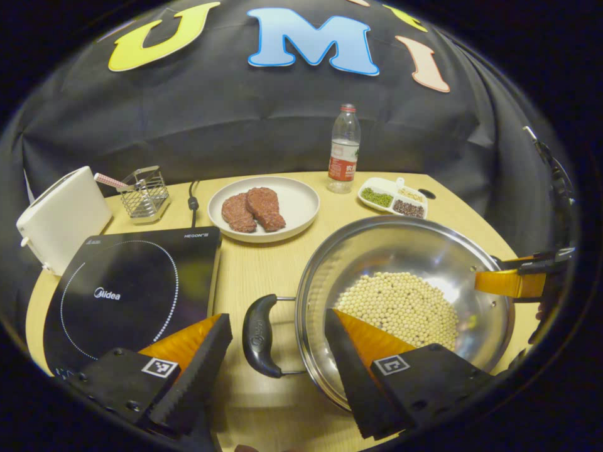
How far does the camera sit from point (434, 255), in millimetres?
244 millimetres

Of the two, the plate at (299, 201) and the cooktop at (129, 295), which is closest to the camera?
the cooktop

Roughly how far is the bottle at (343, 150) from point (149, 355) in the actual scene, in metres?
0.450 metres

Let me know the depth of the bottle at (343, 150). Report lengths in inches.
15.3 inches

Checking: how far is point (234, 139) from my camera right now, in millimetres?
450 millimetres

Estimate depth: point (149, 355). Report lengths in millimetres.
61 millimetres

